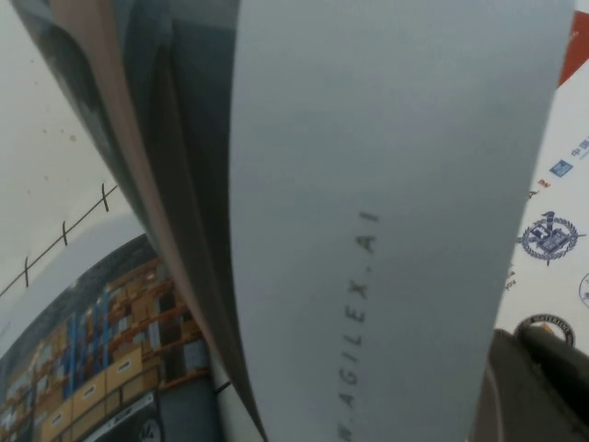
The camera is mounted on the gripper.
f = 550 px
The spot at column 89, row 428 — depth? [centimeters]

29 cm

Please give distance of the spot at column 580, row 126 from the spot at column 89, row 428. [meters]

0.27 m

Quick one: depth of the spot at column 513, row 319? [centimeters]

19 cm

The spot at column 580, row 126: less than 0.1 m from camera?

no

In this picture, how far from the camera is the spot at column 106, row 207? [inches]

18 in

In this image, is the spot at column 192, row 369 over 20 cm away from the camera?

yes

